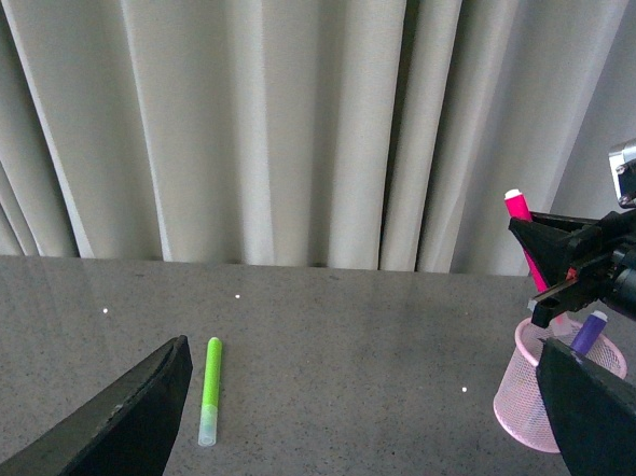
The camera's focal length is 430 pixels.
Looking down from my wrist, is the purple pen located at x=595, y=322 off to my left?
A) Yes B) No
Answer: B
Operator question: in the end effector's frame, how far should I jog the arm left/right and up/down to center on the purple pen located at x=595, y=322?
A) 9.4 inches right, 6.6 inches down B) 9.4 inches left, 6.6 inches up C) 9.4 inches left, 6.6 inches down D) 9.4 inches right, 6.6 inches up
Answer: A
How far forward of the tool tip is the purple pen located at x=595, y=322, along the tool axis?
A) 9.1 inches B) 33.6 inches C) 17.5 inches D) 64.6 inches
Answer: A
